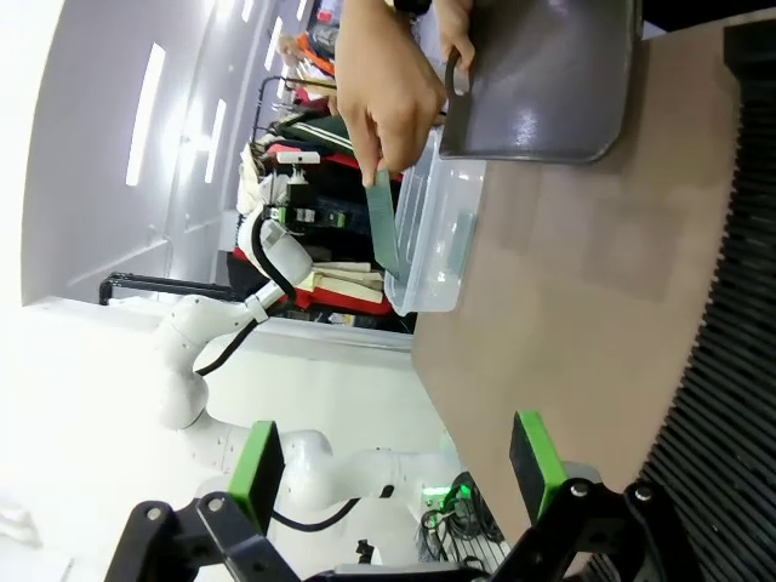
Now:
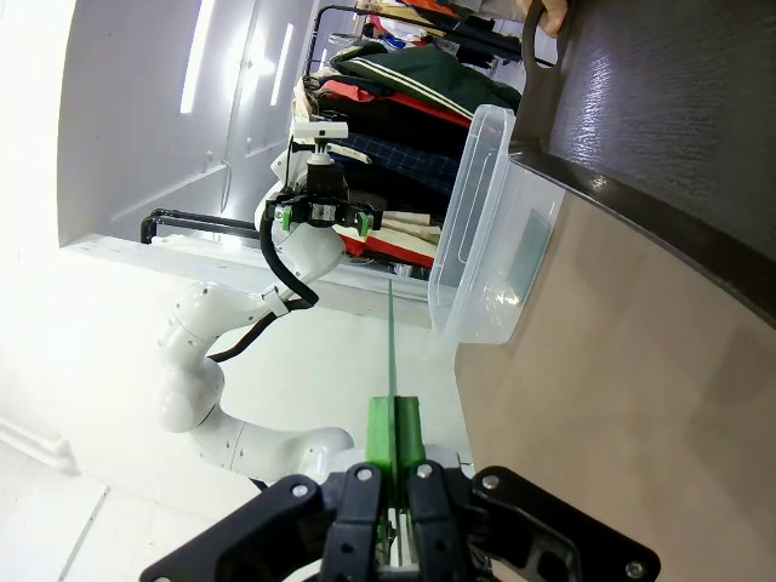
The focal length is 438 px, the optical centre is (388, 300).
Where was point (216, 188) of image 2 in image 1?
[159, 262]
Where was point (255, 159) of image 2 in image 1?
[193, 235]
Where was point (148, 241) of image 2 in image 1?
[105, 303]
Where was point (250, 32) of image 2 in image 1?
[188, 107]
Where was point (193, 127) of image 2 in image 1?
[137, 200]
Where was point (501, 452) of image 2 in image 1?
[462, 391]
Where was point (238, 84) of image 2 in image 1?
[177, 159]
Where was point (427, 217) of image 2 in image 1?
[367, 265]
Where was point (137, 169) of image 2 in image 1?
[90, 237]
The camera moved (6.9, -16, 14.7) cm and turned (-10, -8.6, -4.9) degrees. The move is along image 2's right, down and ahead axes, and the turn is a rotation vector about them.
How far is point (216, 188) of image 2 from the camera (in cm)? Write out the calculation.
Same point in image 1: (159, 262)
Lens distortion: too large to triangulate
Depth ≈ 379.5 cm
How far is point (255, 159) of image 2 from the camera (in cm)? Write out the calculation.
Same point in image 1: (193, 235)
Lens distortion: too large to triangulate
Depth ≈ 479.0 cm
